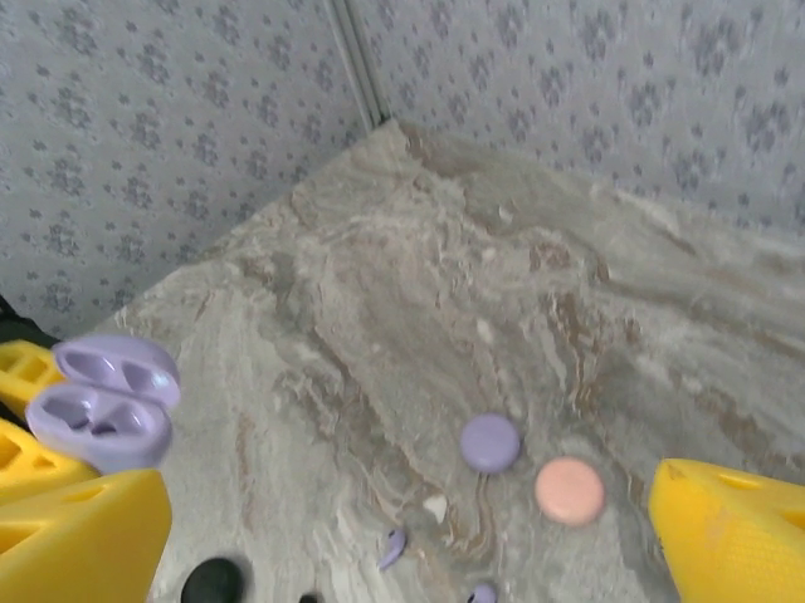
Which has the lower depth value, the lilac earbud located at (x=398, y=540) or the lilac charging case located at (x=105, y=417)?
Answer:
The lilac charging case is closer.
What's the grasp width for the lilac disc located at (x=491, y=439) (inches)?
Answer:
1.9 in or so.
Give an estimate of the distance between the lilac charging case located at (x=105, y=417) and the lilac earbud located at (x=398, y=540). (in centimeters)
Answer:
roughly 27.3 cm
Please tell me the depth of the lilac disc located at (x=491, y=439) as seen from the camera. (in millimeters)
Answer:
Roughly 400 mm from the viewpoint.
